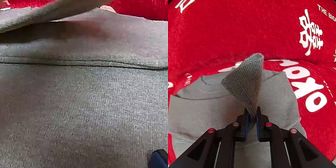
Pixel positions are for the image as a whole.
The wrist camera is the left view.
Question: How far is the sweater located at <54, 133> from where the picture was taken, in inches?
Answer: around 4.8 in

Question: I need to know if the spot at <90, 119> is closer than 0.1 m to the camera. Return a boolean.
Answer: false

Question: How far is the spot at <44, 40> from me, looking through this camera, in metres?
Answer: around 0.214 m

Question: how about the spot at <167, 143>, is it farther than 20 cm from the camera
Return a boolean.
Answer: false

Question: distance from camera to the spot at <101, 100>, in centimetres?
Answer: around 14.9 cm

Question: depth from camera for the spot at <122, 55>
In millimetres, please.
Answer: around 187 mm

